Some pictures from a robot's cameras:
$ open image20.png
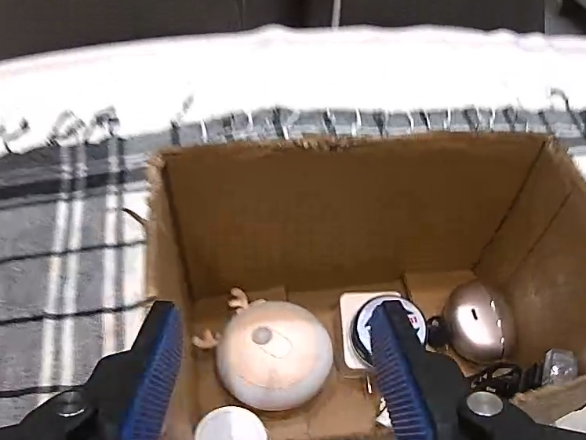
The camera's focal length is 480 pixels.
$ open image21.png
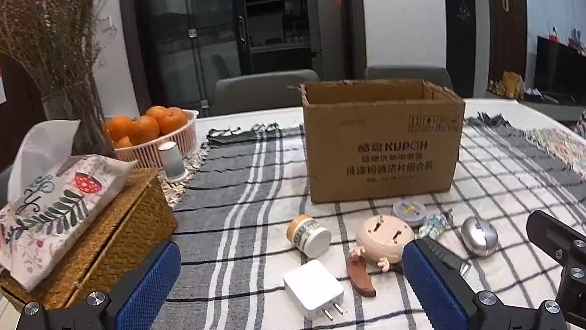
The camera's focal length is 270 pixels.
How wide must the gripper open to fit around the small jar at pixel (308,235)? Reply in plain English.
The small jar at pixel (308,235): about 3.8 cm.
